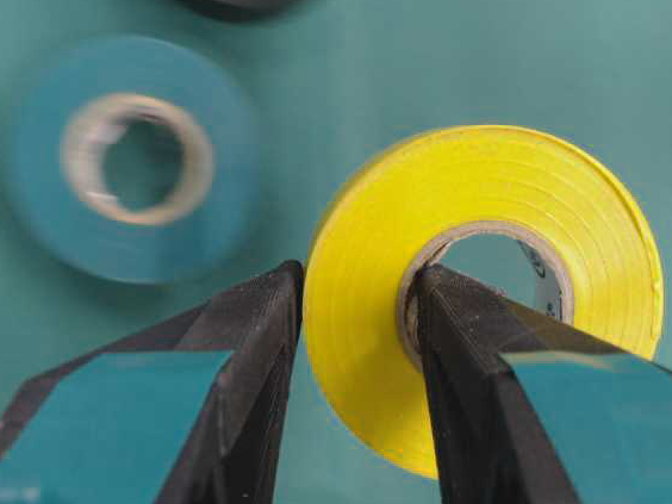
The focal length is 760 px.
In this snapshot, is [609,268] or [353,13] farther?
[353,13]

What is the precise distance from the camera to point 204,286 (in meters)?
0.238

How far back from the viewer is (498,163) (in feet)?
0.470

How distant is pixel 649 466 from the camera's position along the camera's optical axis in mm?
75

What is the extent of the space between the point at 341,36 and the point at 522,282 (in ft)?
0.333

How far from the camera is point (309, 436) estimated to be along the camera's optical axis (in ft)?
0.796

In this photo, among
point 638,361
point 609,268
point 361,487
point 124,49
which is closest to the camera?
point 638,361

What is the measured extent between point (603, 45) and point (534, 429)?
21.0 centimetres

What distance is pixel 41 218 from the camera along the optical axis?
215 millimetres

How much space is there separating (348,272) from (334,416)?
10.9cm

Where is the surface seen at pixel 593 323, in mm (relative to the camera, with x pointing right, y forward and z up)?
(50, 146, -14)

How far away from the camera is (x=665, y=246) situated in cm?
26.4

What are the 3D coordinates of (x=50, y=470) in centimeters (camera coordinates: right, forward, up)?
(-3.3, 8.8, -2.5)

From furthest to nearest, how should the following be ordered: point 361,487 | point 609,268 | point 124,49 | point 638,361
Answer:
point 361,487
point 124,49
point 609,268
point 638,361

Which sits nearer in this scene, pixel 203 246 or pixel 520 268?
pixel 203 246

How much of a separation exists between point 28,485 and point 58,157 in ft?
0.494

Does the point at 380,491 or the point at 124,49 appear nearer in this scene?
the point at 124,49

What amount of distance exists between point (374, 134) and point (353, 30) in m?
0.035

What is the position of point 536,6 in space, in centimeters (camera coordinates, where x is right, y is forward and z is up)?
(6.8, 25.8, 8.4)

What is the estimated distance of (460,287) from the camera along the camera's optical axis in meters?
0.133

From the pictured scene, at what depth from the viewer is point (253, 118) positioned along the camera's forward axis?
0.242m

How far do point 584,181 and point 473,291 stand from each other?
0.108 feet

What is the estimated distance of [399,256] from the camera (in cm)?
14.6
